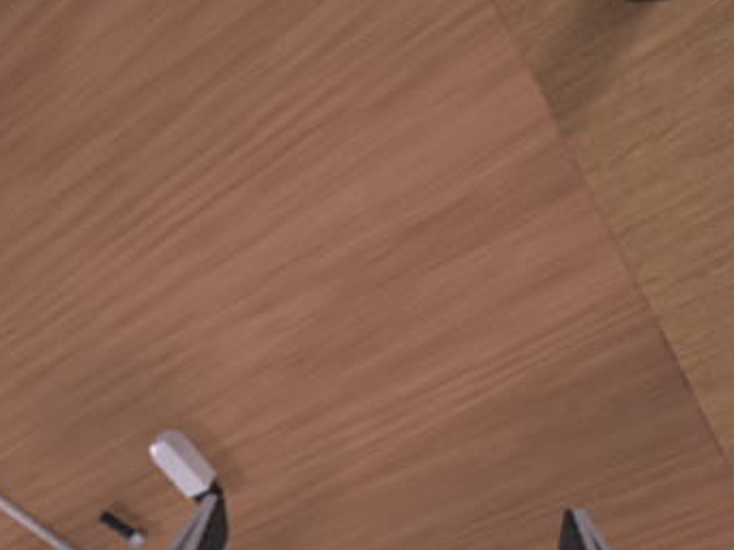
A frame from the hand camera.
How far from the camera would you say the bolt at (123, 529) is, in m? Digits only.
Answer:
0.370
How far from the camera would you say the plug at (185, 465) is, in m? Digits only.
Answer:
0.335
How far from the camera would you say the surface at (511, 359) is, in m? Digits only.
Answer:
0.306
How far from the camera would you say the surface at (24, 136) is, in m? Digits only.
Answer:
0.289
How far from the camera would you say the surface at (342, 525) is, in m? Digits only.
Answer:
0.361
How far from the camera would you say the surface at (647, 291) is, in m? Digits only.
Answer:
1.099
